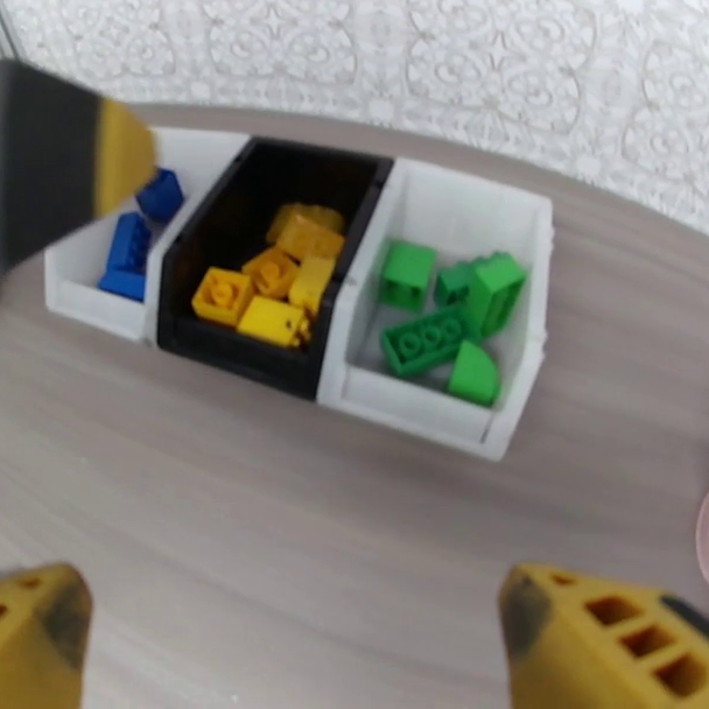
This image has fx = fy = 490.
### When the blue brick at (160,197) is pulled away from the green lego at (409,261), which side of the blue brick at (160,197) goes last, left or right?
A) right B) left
A) right

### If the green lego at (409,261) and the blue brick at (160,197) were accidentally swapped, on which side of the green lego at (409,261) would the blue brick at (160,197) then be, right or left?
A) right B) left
A) right

